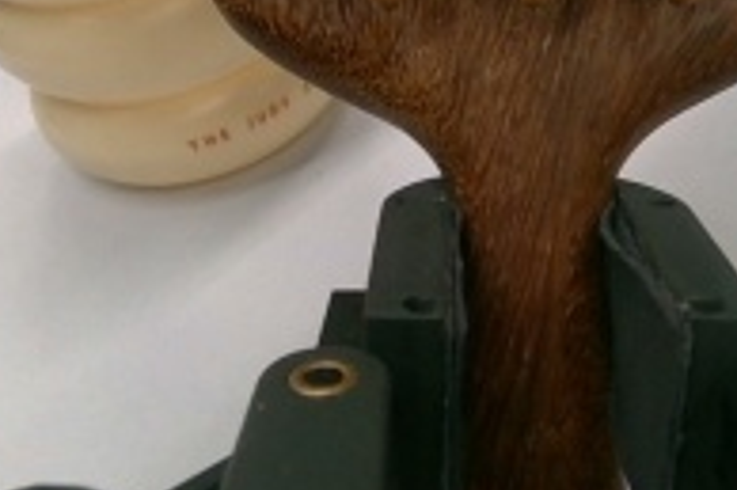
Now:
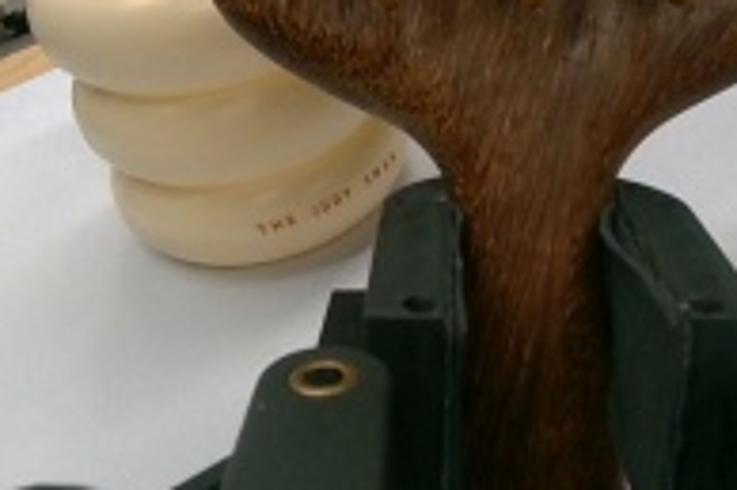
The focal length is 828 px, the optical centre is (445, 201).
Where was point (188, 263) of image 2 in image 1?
[122, 186]
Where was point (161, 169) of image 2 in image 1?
[79, 86]
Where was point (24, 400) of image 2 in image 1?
out of view
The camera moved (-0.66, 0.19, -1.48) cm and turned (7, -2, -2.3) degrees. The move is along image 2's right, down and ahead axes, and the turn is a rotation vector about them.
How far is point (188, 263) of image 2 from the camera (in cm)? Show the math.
In image 1: (122, 186)
Lens distortion: small
With the camera's turn undone = (122, 186) rotated by (-7, 2, 2.3) degrees = (152, 275)
Parallax in x = 152 - 188 = -36 px
Pixels from centre = 152 - 445 = -293 px
Depth = (focal length * move right - pixels from centre * move ahead) / parallax = (828 * (-0.66) - (-293) * (-1.48)) / (-36) = (-546.48 - 433.64) / (-36) = -980.12 / (-36) = 27.2 cm
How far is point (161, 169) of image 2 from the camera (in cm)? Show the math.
In image 1: (79, 86)
Lens distortion: small
With the camera's turn undone = (79, 86) rotated by (-7, 2, 2.3) degrees = (119, 175)
Parallax in x = 119 - 161 = -42 px
Pixels from centre = 119 - 445 = -326 px
Depth = (focal length * move right - pixels from centre * move ahead) / parallax = (828 * (-0.66) - (-326) * (-1.48)) / (-42) = (-546.48 - 482.48) / (-42) = -1028.96 / (-42) = 24.5 cm
